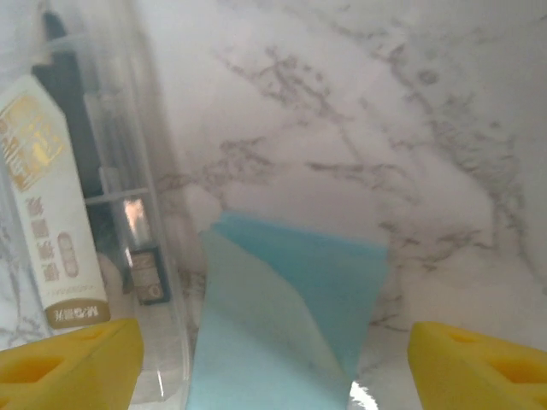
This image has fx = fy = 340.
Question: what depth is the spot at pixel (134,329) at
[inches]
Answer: 3.5

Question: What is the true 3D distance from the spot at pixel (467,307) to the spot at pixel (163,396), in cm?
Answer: 10.5

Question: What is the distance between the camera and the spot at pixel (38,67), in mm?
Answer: 106

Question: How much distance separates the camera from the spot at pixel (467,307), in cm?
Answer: 9.9

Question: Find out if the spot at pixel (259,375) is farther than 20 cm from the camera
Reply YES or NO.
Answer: NO

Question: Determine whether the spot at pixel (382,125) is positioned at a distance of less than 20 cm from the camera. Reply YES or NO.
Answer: YES

